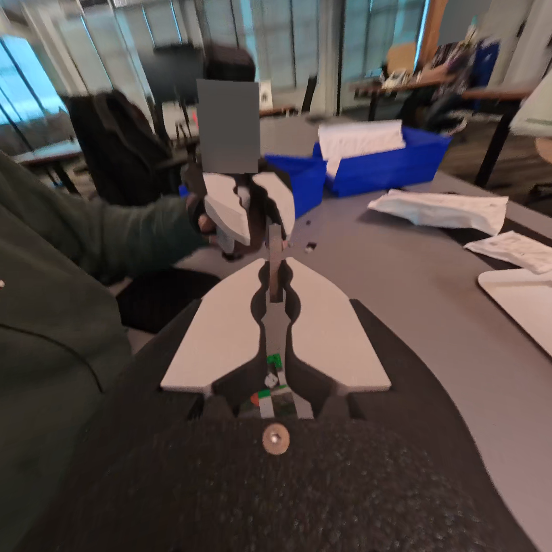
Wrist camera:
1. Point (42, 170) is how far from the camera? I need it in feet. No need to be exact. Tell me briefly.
About 12 ft from the camera.
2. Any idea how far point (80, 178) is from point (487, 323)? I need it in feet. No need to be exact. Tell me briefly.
Somewhere around 16 ft.
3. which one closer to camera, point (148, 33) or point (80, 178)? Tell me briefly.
Point (80, 178), it seems.
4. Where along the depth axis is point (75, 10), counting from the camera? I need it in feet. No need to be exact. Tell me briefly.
I'd estimate 14 ft.
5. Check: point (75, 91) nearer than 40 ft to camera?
Yes
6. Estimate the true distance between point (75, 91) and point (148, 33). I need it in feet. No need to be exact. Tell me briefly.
6 ft or so.
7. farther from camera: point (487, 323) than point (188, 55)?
No
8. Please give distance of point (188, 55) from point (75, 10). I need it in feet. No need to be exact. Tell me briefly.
8 ft
